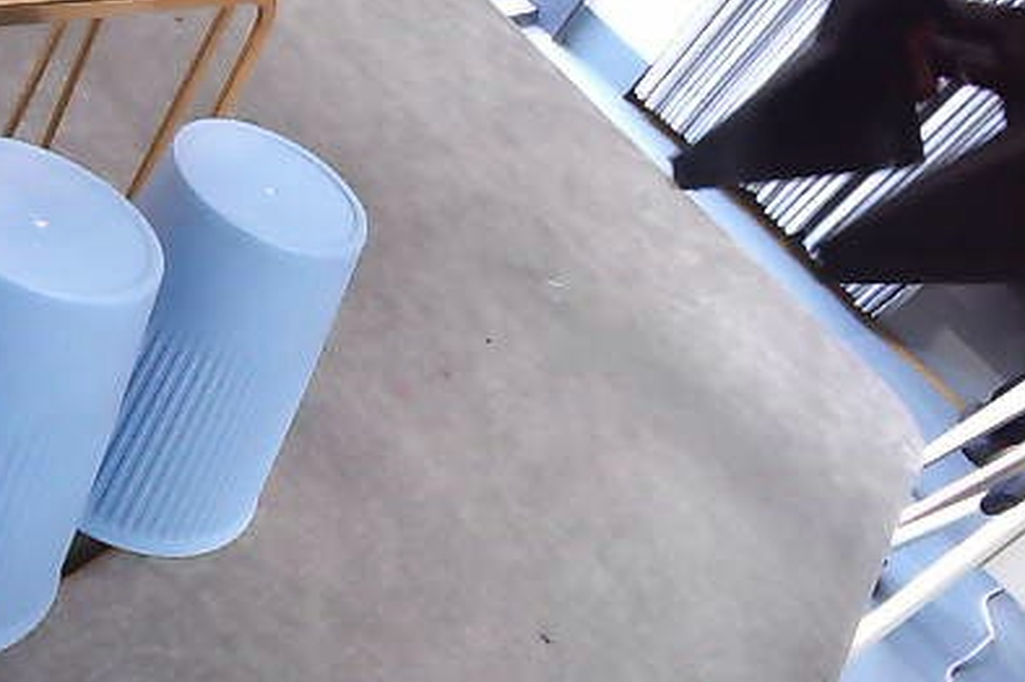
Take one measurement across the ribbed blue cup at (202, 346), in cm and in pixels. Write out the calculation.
Physical size ≈ 12.5 cm
Edge pixels: (124, 549), (283, 139)
Apparent size = √((283 − 124)² + (549 − 139)²) = 440 px
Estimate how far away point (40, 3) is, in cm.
26.0
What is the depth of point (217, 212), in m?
0.293
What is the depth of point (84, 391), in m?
0.258
